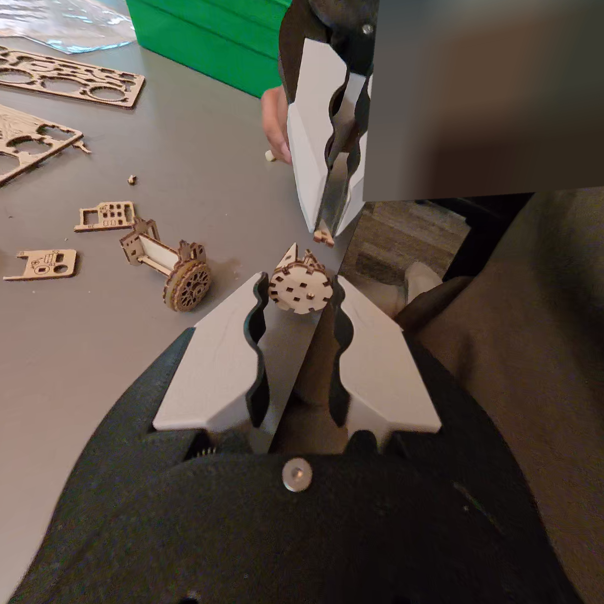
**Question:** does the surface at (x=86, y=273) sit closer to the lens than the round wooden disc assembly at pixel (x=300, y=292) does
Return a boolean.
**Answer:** false

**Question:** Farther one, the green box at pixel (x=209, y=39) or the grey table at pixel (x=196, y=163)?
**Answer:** Given the green box at pixel (x=209, y=39) and the grey table at pixel (x=196, y=163), the farther one from the lens is the green box.

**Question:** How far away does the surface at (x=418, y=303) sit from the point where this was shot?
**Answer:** From the viewpoint of this photo, the surface at (x=418, y=303) is 26.2 cm away.

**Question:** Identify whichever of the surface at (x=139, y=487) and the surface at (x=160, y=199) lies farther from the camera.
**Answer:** Between the surface at (x=139, y=487) and the surface at (x=160, y=199), the object deeper in the scene is the surface at (x=160, y=199).

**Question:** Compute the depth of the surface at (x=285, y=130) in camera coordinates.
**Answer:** The estimated depth of the surface at (x=285, y=130) from the camera is 17.5 cm.

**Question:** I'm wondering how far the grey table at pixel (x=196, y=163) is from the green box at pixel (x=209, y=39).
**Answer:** The distance from the green box at pixel (x=209, y=39) to the grey table at pixel (x=196, y=163) is 23.0 cm.

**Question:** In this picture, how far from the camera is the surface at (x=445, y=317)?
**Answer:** The scene depth at the surface at (x=445, y=317) is 19.4 cm.

